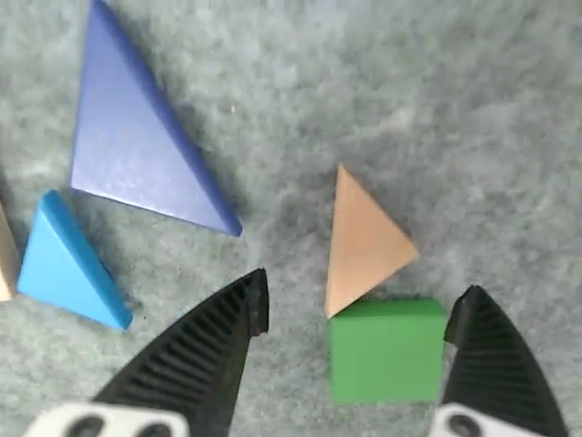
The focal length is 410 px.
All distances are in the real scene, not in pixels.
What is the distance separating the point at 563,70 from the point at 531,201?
3.5 centimetres

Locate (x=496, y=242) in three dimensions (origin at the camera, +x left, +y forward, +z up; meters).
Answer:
(-0.062, 0.123, -0.008)

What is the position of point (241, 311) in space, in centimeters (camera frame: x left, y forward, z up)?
(1.1, 10.5, -2.5)

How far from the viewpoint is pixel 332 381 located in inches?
5.36

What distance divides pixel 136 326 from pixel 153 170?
0.06 m

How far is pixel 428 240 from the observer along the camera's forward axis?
4.87 inches

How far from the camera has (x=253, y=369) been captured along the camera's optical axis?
5.72 inches

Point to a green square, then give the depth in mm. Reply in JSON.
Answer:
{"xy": [388, 350], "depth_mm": 130}

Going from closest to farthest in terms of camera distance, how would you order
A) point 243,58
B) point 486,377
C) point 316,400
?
point 486,377 → point 243,58 → point 316,400

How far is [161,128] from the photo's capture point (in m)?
0.11

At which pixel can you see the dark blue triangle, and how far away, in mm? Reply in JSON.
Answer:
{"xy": [132, 147], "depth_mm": 109}

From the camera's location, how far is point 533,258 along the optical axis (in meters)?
0.12

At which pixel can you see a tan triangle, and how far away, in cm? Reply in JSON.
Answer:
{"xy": [363, 242], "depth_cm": 11.8}

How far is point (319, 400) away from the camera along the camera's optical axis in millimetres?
149

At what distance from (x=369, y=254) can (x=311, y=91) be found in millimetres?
48

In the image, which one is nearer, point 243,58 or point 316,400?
point 243,58

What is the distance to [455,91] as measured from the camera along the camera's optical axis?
107 mm

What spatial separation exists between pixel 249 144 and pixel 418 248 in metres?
0.06

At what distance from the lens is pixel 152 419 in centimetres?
7.2

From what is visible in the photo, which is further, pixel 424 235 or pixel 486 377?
pixel 424 235
